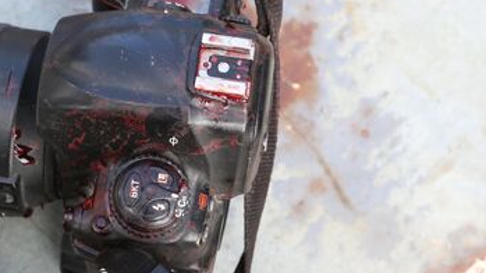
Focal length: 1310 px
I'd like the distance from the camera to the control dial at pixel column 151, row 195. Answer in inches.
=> 19.2 inches
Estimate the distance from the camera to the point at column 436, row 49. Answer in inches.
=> 25.7 inches
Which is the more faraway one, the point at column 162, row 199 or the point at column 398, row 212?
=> the point at column 398, row 212
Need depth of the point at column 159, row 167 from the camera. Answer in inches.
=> 19.5 inches
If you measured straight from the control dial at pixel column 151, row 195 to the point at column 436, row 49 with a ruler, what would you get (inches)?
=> 9.0 inches
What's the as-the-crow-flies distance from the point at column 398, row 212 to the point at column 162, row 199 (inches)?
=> 7.1 inches
